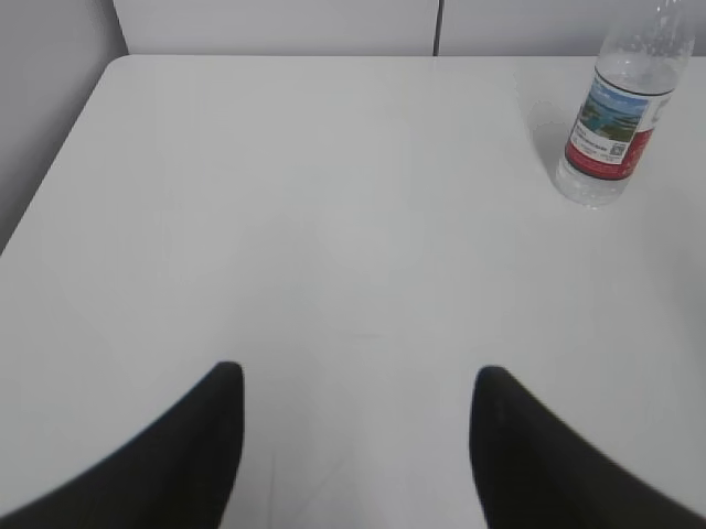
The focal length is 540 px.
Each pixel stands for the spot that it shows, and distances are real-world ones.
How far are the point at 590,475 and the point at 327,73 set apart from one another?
675 mm

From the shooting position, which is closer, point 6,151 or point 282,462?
point 282,462

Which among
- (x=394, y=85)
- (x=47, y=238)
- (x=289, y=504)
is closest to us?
(x=289, y=504)

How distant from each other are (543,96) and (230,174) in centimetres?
38.4

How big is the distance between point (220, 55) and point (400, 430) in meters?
0.563

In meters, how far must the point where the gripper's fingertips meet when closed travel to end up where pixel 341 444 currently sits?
0.268

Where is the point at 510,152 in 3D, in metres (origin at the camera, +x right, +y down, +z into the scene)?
(0.165, -0.103, 0.582)

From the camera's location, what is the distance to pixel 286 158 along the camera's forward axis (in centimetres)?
57.8

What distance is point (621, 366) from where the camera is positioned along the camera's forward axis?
406mm

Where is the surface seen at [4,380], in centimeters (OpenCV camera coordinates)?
(-25.7, 9.6, 39.9)

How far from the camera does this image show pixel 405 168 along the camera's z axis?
0.566 metres

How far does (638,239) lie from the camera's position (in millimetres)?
494

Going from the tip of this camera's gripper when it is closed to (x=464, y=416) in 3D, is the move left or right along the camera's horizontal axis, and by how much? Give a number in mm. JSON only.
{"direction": "right", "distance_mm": 74}

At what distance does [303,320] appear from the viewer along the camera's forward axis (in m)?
0.436

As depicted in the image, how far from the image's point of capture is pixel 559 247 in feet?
1.602

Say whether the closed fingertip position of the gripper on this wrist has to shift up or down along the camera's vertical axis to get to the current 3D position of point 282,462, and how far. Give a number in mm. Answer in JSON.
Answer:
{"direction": "down", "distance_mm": 109}

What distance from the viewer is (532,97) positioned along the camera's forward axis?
654mm

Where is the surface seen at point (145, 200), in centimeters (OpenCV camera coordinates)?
(-20.7, -4.8, 53.2)

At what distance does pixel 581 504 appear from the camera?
0.233ft

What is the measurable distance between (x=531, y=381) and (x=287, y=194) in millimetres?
285

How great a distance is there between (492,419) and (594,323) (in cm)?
36.6

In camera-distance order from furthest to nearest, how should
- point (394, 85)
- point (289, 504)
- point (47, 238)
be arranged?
point (394, 85) > point (47, 238) > point (289, 504)

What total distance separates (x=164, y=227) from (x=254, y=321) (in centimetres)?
14.3

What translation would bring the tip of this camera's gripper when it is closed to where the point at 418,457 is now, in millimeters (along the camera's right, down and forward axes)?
(39, 107, 242)

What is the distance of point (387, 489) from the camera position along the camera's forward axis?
0.349m

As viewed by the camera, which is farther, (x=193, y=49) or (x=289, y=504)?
(x=193, y=49)
